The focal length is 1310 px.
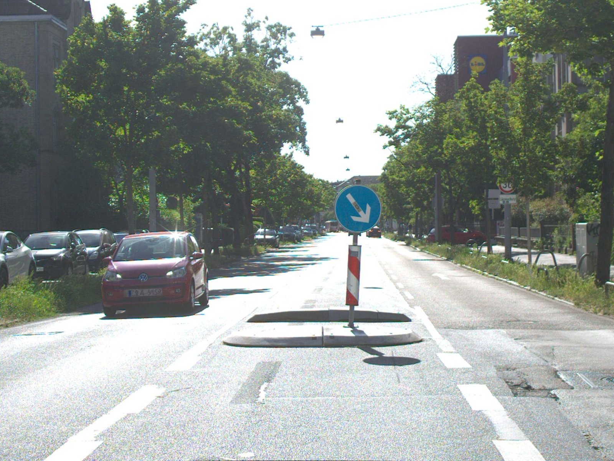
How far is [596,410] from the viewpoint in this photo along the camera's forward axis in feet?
34.2

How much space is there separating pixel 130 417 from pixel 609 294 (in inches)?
645

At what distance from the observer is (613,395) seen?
11153 millimetres

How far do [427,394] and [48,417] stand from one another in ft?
10.7

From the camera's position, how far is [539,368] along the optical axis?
13260 mm

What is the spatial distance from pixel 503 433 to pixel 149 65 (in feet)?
90.0

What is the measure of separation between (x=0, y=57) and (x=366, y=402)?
2563 inches

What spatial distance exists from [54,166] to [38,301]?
162 ft

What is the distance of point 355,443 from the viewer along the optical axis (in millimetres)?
8898

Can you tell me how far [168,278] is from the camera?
77.2 ft

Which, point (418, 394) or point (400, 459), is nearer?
point (400, 459)

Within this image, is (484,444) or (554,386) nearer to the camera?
(484,444)

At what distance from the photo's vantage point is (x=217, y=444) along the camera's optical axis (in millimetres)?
8902

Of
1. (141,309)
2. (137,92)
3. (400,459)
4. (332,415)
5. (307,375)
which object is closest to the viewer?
(400,459)

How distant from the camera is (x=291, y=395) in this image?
11.7m

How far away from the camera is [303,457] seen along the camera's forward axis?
8324mm

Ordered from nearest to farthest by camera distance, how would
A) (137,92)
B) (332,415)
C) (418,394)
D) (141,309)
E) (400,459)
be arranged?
(400,459) → (332,415) → (418,394) → (141,309) → (137,92)

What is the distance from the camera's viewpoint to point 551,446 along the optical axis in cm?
883

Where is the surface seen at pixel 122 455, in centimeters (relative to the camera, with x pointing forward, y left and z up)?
(857, 120, -146)

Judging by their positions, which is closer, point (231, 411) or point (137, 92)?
point (231, 411)

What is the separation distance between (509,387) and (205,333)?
7.47 metres

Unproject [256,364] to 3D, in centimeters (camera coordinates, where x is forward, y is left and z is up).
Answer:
(1404, 53, -142)

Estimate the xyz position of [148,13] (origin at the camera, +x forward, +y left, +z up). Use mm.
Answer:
(37924, 4584, 6227)
